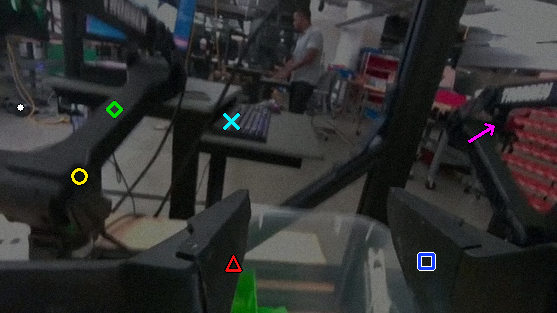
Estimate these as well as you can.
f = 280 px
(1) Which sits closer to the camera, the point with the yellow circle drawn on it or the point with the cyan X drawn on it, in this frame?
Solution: the point with the yellow circle drawn on it
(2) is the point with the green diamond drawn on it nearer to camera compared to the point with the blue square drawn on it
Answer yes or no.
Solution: no
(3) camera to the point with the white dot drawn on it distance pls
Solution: 294.8 centimetres
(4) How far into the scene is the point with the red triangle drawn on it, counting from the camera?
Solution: 8.5 centimetres
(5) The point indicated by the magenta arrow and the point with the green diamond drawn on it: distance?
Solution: 65.6 centimetres
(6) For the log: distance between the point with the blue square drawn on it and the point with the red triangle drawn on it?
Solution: 5.5 centimetres
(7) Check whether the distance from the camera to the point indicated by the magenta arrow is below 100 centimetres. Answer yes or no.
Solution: yes
